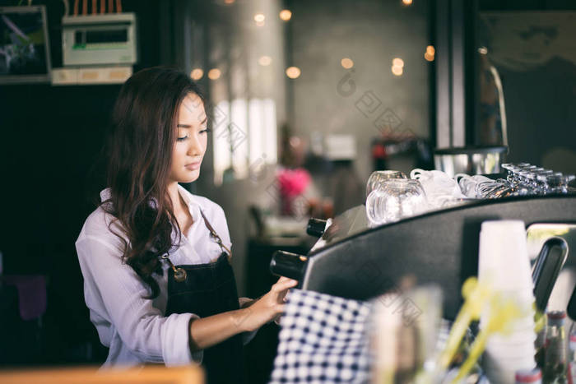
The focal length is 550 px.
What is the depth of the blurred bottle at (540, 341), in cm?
94.1
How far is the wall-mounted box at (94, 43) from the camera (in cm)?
257.6
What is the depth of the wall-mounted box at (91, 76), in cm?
261.1
